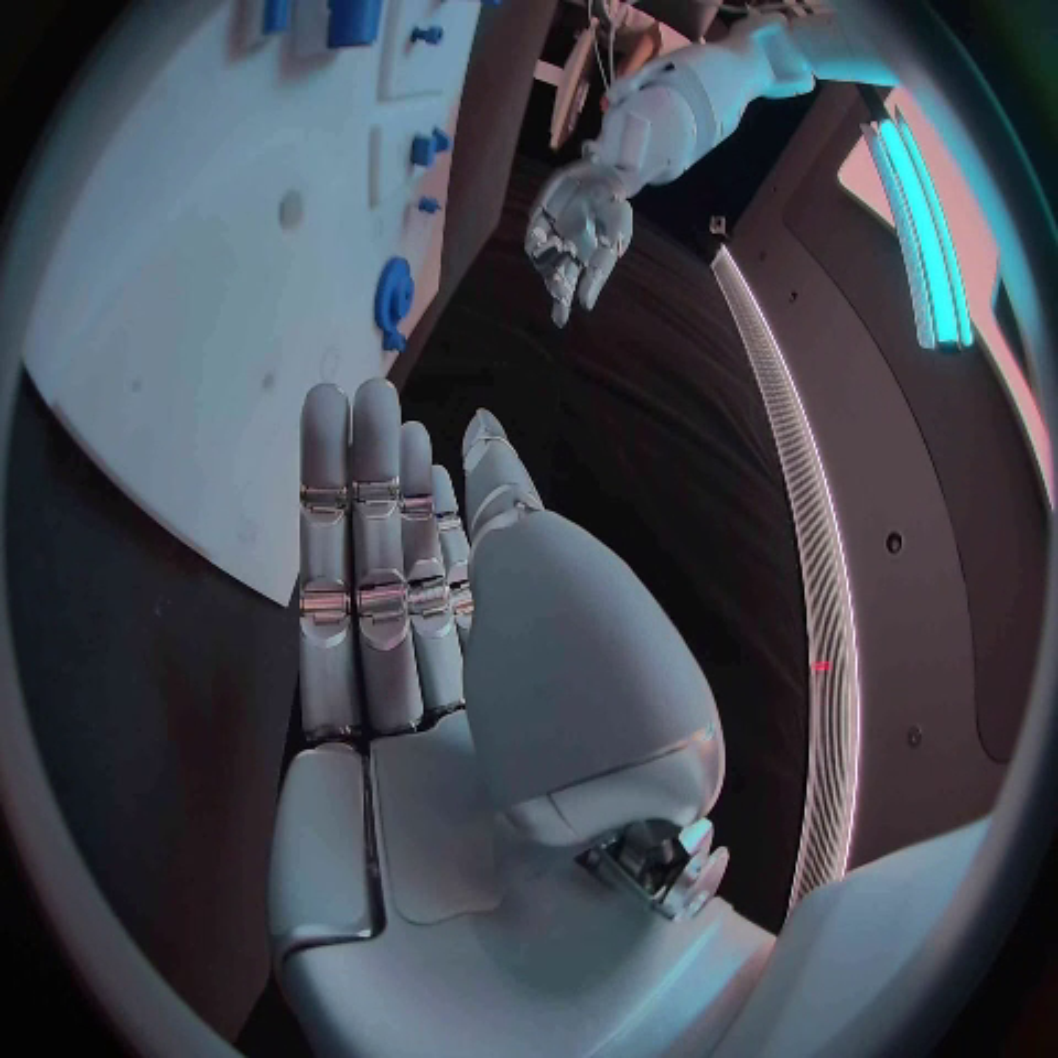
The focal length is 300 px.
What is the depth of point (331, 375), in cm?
20.0
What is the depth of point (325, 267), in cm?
14.2
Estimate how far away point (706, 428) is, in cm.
119.7
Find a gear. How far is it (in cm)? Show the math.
Location: (393, 298)
Opposite edges: (394, 258), (394, 349)
Size in the image = 349 - 258 = 91 px
True size ~ 7.6 cm
Depth = focal length * true size / size in the image = 300 * 7.6 / 91 = 25.1 cm
